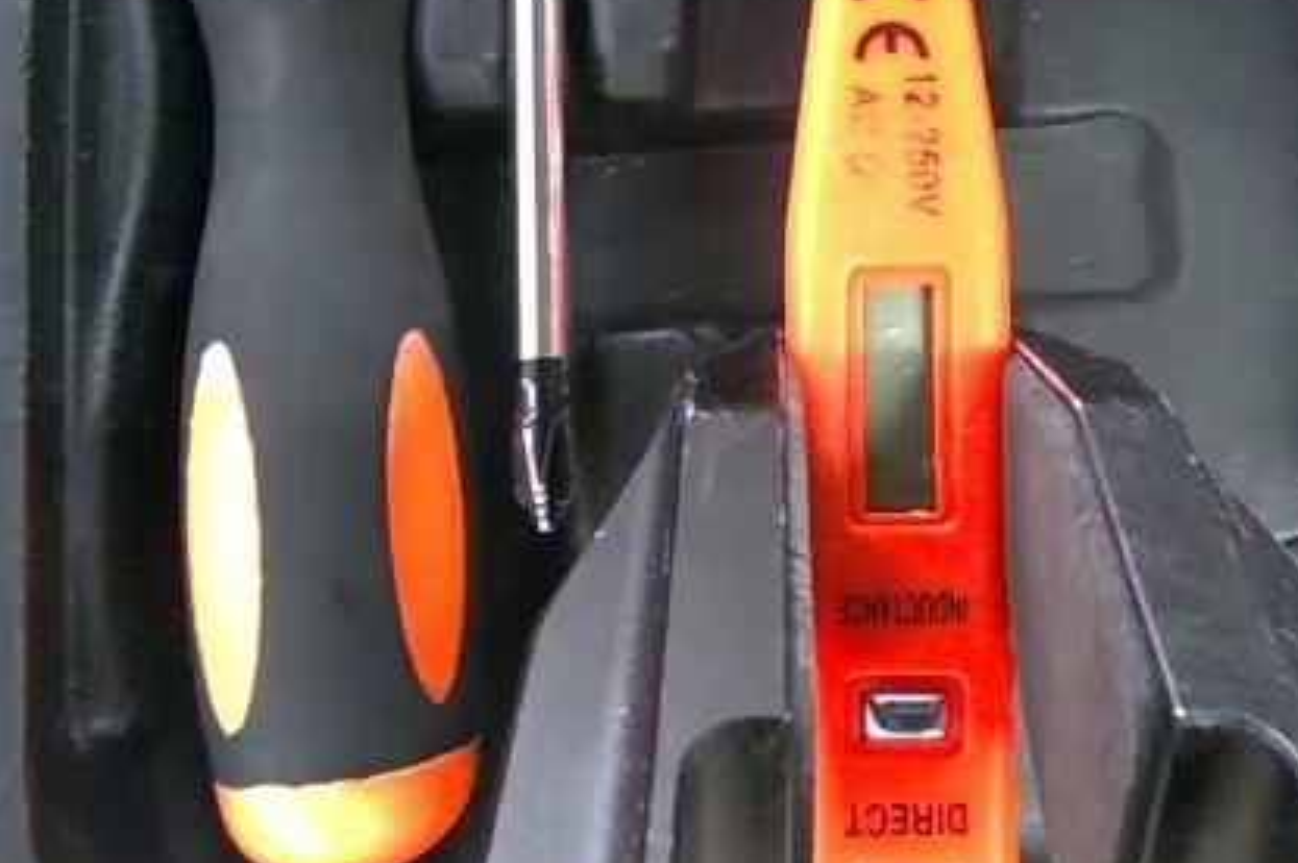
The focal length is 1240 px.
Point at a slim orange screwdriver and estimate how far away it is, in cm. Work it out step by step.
Position in the image: (886, 367)
Endpoints: (789, 279), (1008, 276)
Apparent span = √((1008 − 789)² + (279 − 276)²) = 219 px
Actual span ≈ 1.6 cm
Distance from the camera = focal length × actual span / apparent span = 1240 × 1.6 / 219 = 9.1 cm
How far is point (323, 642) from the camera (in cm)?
10.0
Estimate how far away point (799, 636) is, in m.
0.064
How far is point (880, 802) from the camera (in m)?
0.092
